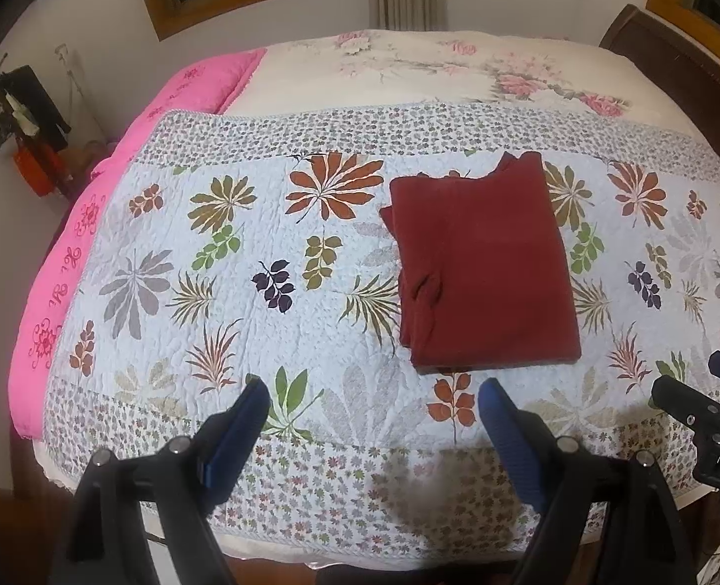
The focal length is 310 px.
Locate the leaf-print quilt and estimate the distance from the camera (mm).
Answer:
(173, 276), 438 mm

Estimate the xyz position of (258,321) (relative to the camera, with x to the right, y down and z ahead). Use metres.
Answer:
(-0.139, 0.039, 0.402)

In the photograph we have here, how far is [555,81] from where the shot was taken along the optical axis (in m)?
0.572

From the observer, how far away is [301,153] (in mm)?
530

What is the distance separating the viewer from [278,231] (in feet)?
1.528

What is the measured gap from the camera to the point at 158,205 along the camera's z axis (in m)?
0.504

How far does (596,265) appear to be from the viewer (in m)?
0.371

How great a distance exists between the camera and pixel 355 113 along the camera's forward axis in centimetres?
57.7

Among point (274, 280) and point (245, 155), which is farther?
point (245, 155)

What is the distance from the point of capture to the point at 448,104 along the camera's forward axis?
54.0cm

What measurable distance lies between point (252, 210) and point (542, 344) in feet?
1.593

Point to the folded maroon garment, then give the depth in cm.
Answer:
(482,271), 35.6 cm

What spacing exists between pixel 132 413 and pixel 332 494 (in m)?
0.314

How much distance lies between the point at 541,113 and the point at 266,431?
0.768 metres

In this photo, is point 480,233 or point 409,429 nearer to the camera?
point 409,429

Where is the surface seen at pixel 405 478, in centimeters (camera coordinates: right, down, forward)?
(5.0, 20.8, 29.5)

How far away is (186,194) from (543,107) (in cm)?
78.5

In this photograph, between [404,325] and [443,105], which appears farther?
[443,105]

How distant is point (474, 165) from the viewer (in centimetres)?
47.8
